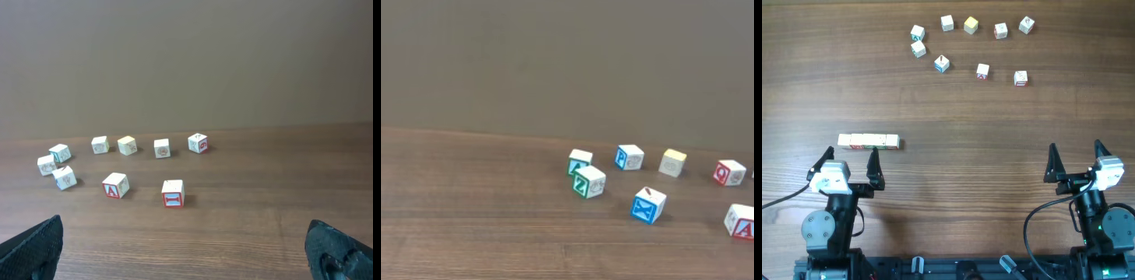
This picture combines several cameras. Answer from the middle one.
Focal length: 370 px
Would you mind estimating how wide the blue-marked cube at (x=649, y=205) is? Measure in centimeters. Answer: ~3 cm
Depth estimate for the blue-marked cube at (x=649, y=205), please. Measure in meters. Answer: ~0.43 m
